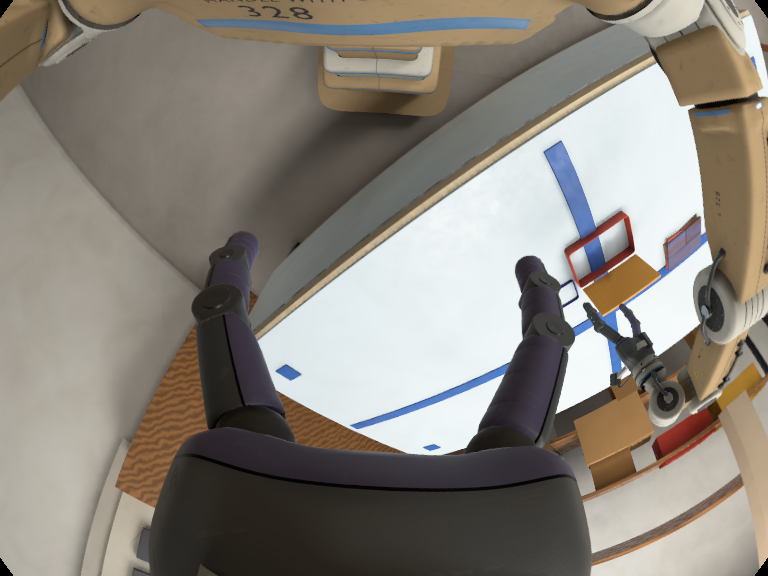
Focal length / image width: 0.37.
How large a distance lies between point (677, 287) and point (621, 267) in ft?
1.496

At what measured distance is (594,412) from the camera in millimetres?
1546

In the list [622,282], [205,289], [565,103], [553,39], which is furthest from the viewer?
[553,39]

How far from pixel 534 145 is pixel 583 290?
39.8 cm

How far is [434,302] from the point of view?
2.307 feet

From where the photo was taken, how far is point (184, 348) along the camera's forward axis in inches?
46.96

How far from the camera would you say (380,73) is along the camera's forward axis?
21.02 inches

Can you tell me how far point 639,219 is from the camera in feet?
1.668

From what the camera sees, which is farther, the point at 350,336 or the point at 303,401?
the point at 303,401

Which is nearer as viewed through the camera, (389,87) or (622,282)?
(622,282)

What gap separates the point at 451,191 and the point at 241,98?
120.4 centimetres

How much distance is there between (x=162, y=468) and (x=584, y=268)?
1714 mm

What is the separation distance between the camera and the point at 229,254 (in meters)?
0.108

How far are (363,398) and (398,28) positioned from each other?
41.78 inches

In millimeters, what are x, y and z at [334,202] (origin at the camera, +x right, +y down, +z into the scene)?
(-253, -436, 1384)

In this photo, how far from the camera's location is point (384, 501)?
0.030 meters

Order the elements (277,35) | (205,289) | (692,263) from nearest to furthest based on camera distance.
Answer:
(205,289) → (277,35) → (692,263)

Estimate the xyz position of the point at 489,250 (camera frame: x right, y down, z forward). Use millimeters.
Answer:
(238, -84, 603)

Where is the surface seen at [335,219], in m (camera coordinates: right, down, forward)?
(-0.189, -0.267, 1.069)

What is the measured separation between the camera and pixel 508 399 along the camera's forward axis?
0.064 meters

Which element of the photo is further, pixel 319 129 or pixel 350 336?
pixel 319 129

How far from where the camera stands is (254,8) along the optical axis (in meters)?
0.143

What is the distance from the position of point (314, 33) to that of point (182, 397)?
1.470m
